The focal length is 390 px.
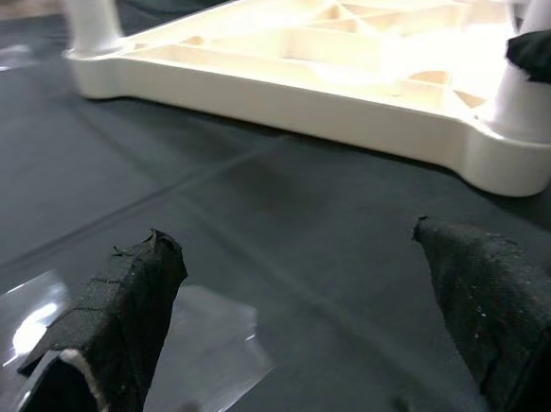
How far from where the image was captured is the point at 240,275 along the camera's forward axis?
0.193 metres

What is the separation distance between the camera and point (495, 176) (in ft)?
0.763

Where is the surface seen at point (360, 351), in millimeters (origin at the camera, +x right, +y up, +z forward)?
(35, -59, 160)

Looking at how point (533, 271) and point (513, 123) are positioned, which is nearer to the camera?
point (533, 271)

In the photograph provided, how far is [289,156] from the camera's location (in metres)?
0.276

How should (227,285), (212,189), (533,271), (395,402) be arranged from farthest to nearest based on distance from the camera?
(212,189) > (227,285) > (395,402) > (533,271)

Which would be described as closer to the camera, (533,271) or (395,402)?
(533,271)

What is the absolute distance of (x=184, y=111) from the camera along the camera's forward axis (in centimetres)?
33.5

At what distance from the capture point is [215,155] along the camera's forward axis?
28.0cm

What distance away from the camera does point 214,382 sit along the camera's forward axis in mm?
153

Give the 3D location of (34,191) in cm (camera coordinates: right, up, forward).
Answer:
(-15.4, 0.9, 25.0)

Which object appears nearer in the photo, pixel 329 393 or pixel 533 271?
pixel 533 271

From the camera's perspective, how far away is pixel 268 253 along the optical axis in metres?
0.204

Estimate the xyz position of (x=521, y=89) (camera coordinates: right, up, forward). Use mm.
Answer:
(134, 64, 209)

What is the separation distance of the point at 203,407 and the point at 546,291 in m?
0.124

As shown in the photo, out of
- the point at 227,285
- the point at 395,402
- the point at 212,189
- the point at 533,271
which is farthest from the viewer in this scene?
the point at 212,189

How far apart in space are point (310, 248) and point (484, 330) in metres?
0.134

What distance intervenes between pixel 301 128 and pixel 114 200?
142mm

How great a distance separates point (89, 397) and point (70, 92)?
0.371m

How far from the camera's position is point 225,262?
0.200m

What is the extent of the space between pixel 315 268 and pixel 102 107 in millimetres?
254

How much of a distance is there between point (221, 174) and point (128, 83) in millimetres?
157

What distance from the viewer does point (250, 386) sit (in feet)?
0.496
